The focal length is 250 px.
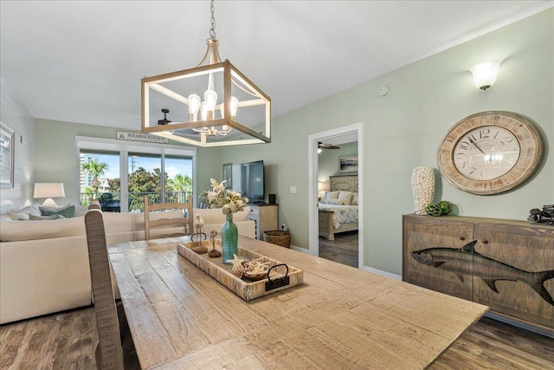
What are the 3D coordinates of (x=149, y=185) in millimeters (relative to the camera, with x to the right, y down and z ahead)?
(-3206, 0, 6230)

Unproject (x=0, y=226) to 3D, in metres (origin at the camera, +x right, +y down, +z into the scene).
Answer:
(-2.25, 0.34, 2.02)

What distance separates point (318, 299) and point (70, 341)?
2.05 m

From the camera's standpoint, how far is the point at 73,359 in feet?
5.53

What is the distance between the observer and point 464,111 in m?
2.40

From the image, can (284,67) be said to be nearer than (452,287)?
No

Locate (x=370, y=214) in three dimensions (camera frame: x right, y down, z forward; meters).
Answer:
(1.22, 0.38, 3.21)

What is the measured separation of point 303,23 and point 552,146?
222 centimetres

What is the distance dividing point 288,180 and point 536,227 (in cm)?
334

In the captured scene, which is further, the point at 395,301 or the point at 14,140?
the point at 14,140

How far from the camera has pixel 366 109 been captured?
10.7 feet

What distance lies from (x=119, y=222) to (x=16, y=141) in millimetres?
2854

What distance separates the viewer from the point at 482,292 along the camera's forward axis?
1960 millimetres

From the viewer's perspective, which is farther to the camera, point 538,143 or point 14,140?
point 14,140

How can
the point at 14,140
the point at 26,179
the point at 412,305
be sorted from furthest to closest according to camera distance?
the point at 26,179
the point at 14,140
the point at 412,305

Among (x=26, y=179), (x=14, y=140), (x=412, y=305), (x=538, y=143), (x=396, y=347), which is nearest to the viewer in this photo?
(x=396, y=347)

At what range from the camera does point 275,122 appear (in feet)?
16.3

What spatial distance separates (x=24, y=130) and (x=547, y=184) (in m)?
6.91

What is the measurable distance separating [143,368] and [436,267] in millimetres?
2406

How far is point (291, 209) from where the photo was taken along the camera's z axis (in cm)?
459

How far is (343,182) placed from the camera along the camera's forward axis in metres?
7.29

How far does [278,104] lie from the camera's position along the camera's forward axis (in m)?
4.16

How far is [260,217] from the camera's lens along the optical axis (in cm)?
467
